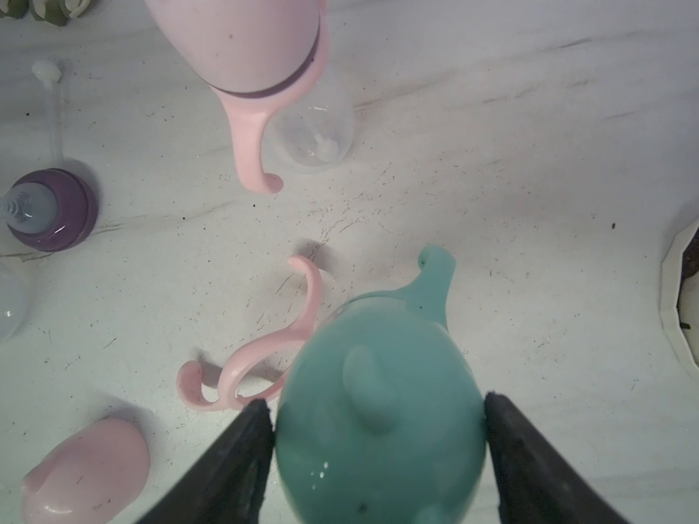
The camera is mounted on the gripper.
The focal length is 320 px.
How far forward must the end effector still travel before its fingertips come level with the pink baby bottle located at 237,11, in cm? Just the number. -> 7
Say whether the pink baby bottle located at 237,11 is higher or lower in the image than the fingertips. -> Higher
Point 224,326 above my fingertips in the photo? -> Yes
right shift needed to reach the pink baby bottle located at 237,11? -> No
